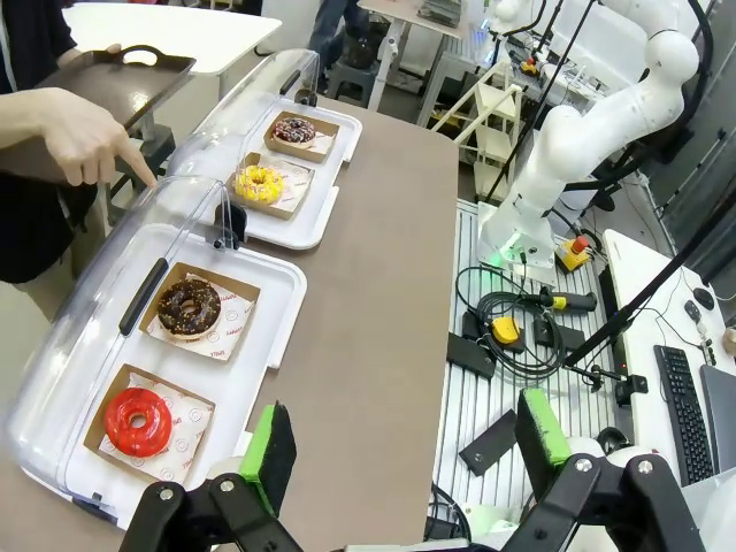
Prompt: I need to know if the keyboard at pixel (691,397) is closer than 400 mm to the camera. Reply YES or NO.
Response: NO

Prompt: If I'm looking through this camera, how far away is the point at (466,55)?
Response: 2082 mm

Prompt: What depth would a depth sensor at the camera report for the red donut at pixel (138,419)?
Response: 457 mm

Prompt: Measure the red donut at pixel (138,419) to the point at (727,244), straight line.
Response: 3150 mm

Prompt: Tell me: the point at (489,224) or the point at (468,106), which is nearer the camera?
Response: the point at (489,224)

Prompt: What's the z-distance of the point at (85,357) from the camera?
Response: 335 mm

